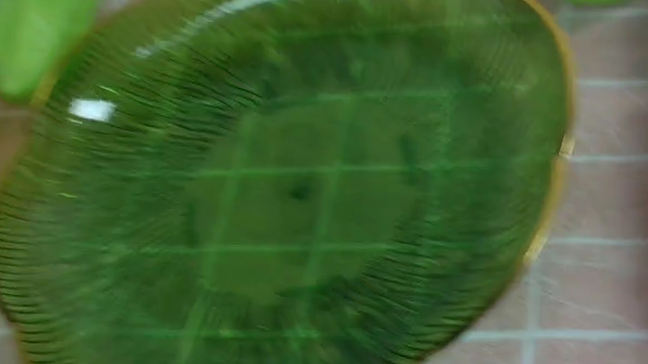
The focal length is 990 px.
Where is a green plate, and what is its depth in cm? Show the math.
Location: (277, 197)
Edge pixels: (21, 348), (542, 11)
Apparent size = √((542 - 21)² + (348 - 11)²) = 620 px
Physical size ≈ 23.5 cm
Distance = focal length × physical size / apparent size = 990 × 23.5 / 620 = 37.5 cm
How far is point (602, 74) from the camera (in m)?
0.408
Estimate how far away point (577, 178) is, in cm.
39.0
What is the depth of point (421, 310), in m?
0.360
